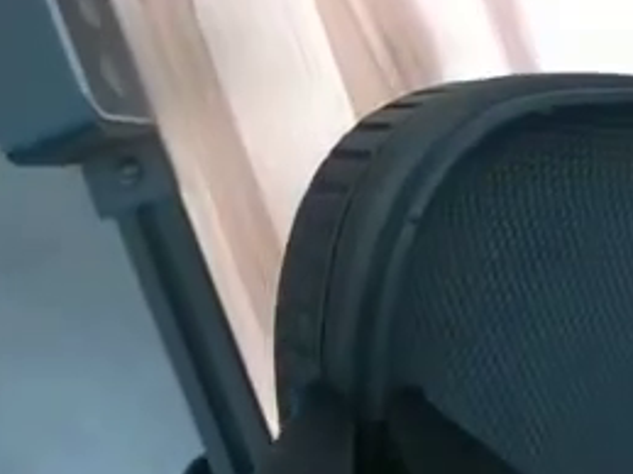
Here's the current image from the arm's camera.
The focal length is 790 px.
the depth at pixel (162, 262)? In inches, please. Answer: Looks like 9.0 inches.
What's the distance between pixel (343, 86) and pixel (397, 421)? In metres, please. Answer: Around 0.146 metres, point to point.
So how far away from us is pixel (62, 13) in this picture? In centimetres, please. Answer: The camera is 17.3 centimetres from pixel (62, 13).
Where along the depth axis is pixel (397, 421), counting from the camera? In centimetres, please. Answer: 9.1 centimetres from the camera.
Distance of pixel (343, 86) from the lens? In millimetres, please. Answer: It's about 223 millimetres away.
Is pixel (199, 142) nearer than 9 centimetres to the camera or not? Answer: nope
